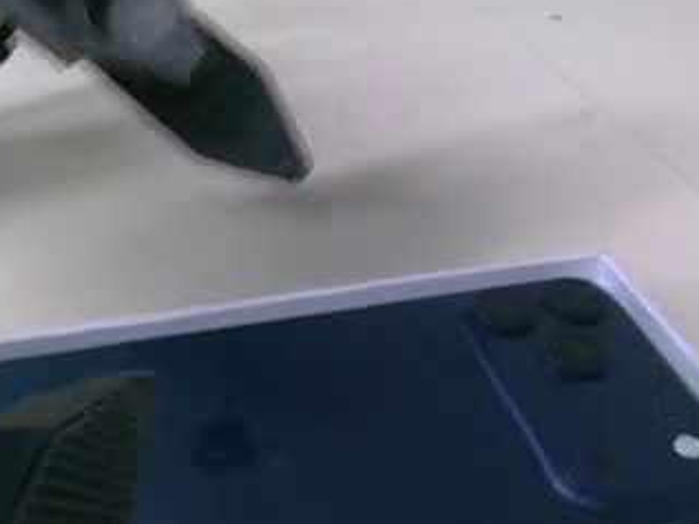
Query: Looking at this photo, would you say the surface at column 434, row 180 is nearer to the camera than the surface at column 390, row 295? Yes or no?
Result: no
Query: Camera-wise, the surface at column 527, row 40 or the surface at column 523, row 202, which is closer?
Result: The surface at column 523, row 202 is nearer the lens.
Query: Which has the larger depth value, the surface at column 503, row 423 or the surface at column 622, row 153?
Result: The surface at column 622, row 153, I'd say.
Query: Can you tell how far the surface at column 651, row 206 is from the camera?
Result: It's roughly 283 millimetres from the lens.
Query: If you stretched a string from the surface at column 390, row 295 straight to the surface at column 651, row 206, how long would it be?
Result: They're about 113 millimetres apart.
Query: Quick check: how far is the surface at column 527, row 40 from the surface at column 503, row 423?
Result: Roughly 254 millimetres in a straight line.
